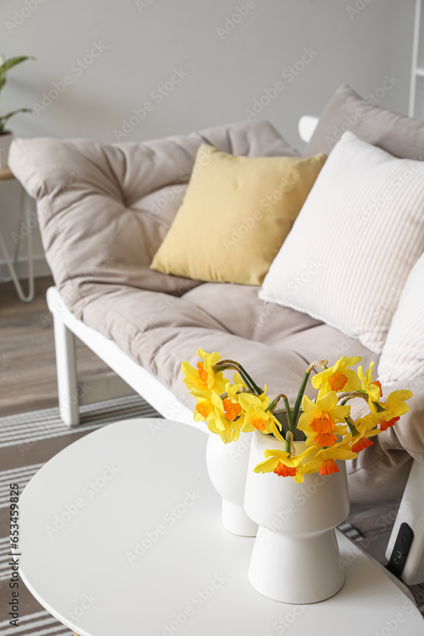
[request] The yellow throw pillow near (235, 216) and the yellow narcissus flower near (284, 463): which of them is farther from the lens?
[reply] The yellow throw pillow is deeper.
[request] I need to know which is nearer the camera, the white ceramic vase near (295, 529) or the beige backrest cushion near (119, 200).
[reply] The white ceramic vase, I think.
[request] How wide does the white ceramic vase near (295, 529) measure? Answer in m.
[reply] 0.13 m, roughly.
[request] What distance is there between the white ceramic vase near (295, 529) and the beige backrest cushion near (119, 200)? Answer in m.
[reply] It's about 1.21 m.
